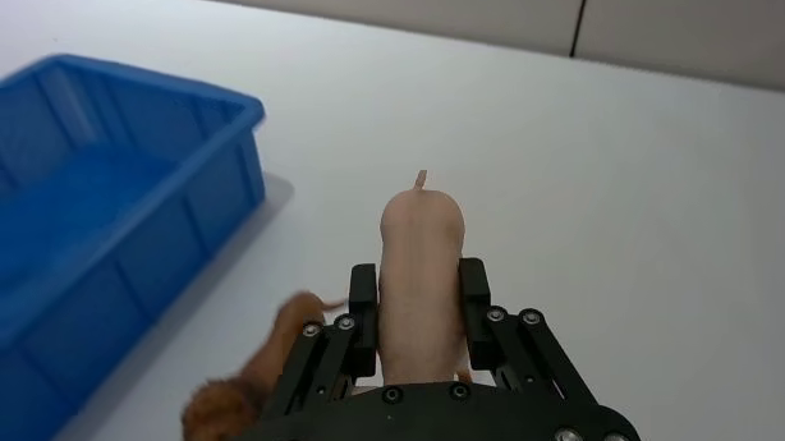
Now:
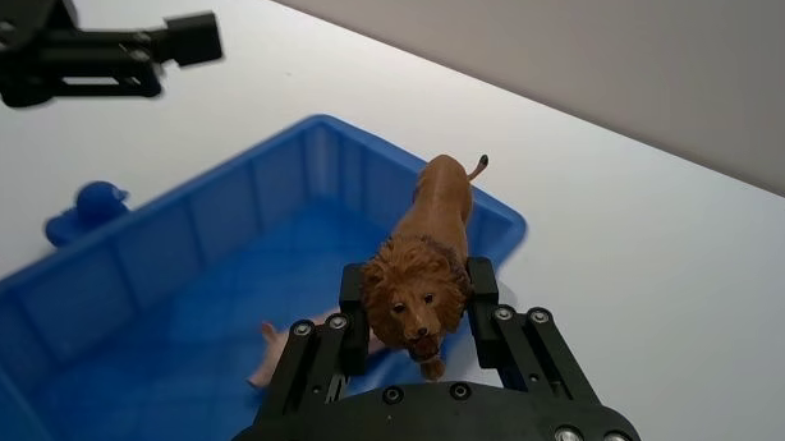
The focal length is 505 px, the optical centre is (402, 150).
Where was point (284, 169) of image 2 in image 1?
[24, 119]
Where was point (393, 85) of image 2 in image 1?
[178, 31]
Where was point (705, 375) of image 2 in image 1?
[466, 207]
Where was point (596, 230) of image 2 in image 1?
[376, 115]
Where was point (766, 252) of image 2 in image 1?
[529, 99]
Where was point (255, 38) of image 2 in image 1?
[21, 15]
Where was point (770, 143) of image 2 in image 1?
[525, 7]
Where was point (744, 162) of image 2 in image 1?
[512, 31]
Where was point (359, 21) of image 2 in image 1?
out of view
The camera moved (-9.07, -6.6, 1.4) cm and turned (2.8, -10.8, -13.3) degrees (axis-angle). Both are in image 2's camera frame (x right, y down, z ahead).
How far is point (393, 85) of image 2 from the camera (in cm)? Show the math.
Match in image 1: (178, 31)
Lens distortion: small
Without the rotation = (178, 31) rotated by (-2.8, 10.8, 13.3) degrees = (313, 28)
Shift in x = 313 − 393 = -80 px
Pixels from centre = 313 − 402 = -89 px
Depth = (focal length × move right − pixels from centre × move ahead) ÷ shift = (505 × (-9.07) − (-89) × 1.4) ÷ (-80) = (-4580.35 − (-124.6)) ÷ (-80) = -4455.75 ÷ (-80) = 55.7 cm
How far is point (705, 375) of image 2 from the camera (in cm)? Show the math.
Match in image 1: (466, 207)
Lens distortion: small
Without the rotation = (466, 207) rotated by (-2.8, 10.8, 13.3) degrees = (547, 260)
Shift in x = 547 − 705 = -158 px
Pixels from centre = 547 − 402 = 145 px
Depth = (focal length × move right − pixels from centre × move ahead) ÷ shift = (505 × (-9.07) − 145 × 1.4) ÷ (-158) = (-4580.35 − 203) ÷ (-158) = -4783.35 ÷ (-158) = 30.3 cm
